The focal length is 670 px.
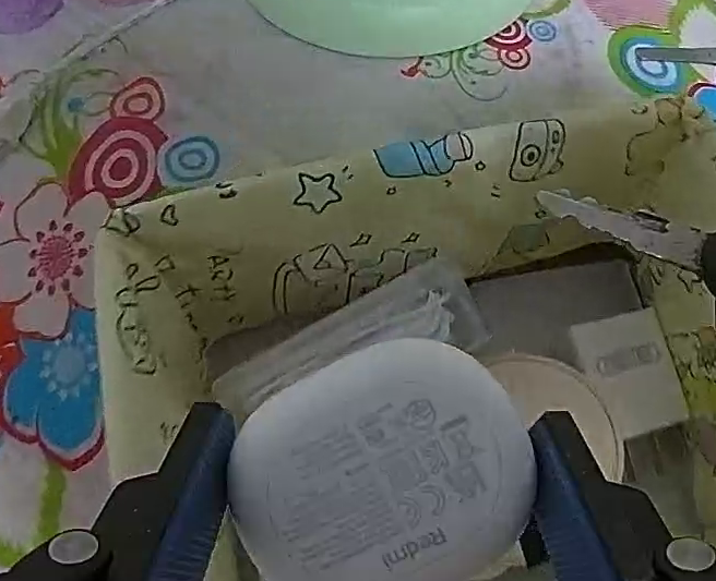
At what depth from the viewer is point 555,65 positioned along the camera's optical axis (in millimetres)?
322

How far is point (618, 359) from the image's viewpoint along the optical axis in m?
0.229

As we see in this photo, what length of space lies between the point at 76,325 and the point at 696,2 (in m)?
0.386

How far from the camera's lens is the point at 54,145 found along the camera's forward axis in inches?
12.07

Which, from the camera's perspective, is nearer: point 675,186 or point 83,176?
point 675,186

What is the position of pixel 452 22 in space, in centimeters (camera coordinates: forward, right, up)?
(32.1, 4.8, 13.7)

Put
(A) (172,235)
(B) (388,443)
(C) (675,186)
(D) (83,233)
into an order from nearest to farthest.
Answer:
(B) (388,443) < (A) (172,235) < (C) (675,186) < (D) (83,233)

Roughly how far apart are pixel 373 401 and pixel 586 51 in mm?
288

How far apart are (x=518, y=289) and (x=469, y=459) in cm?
17.1

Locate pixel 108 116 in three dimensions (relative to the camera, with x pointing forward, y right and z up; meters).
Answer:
(0.312, -0.126, 0.086)

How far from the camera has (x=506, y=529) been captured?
0.335 feet

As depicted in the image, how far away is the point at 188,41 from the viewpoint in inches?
13.00

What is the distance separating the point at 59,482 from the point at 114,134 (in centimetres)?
16.7

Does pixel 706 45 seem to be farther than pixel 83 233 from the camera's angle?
Yes

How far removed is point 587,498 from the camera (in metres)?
0.088

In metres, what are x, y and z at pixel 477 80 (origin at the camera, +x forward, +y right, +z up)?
(0.318, 0.059, 0.104)

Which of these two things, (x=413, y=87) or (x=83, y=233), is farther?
(x=413, y=87)

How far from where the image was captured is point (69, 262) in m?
0.282

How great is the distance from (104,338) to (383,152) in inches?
3.62

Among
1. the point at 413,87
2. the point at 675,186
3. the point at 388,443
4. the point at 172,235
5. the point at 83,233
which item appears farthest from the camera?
the point at 413,87

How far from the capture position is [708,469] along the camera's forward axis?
0.708 ft

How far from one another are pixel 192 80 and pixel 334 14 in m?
0.080

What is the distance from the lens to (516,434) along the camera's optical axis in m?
0.106
